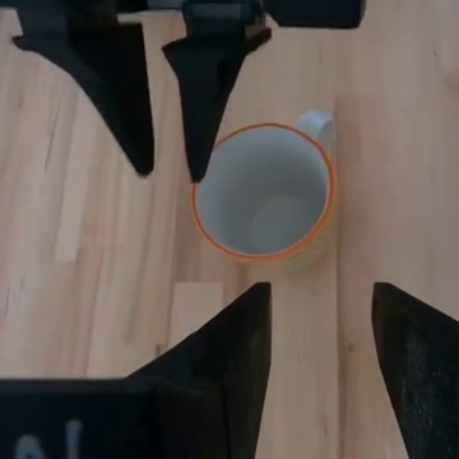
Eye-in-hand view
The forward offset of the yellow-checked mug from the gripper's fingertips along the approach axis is 22.0cm.
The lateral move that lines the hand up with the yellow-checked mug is 3.2cm to the left.
